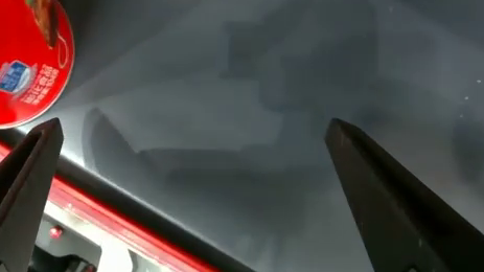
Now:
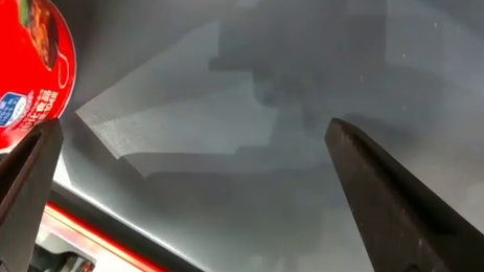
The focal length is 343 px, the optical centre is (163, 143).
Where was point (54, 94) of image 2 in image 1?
[55, 71]
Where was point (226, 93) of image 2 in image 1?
[216, 74]
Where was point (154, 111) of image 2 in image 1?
[148, 91]
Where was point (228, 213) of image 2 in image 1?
[219, 188]
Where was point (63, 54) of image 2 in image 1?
[62, 37]
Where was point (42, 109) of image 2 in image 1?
[44, 83]
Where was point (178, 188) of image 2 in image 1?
[171, 165]
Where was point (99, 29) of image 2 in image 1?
[96, 16]
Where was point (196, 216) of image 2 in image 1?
[189, 191]
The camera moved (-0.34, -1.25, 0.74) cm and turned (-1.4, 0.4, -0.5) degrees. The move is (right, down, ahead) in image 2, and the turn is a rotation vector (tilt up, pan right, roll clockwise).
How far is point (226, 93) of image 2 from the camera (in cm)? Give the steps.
In image 1: (216, 74)
Lens distortion: small
Corrected for the turn = (216, 74) rotated by (1.4, -0.4, 0.5) degrees = (214, 66)
Disparity in y = 66 - 93 = -27 px
Pixels from centre = 66 - 143 = -77 px
Depth = (focal length · move down - pixels from centre · move ahead) / disparity = (343 · (-1.25) - (-77) · 0.74) / (-27) = (-428.75 - (-56.98)) / (-27) = -371.77 / (-27) = 13.8 cm
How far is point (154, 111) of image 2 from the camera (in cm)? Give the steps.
In image 1: (148, 91)
Lens distortion: small
Corrected for the turn = (148, 91) rotated by (1.4, -0.4, 0.5) degrees = (146, 82)
Disparity in y = 82 - 111 = -29 px
Pixels from centre = 82 - 143 = -61 px
Depth = (focal length · move down - pixels from centre · move ahead) / disparity = (343 · (-1.25) - (-61) · 0.74) / (-29) = (-428.75 - (-45.14)) / (-29) = -383.61 / (-29) = 13.2 cm
